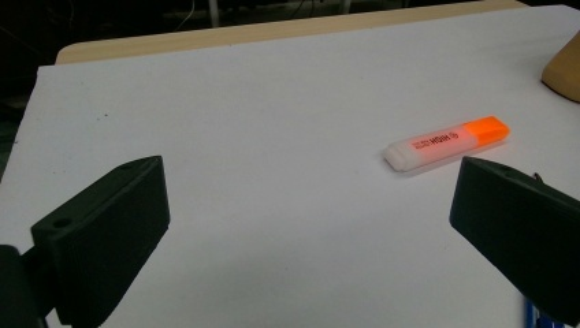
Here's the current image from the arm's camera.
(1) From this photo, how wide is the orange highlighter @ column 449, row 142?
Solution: 0.024 meters.
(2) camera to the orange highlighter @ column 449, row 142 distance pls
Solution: 0.242 meters.
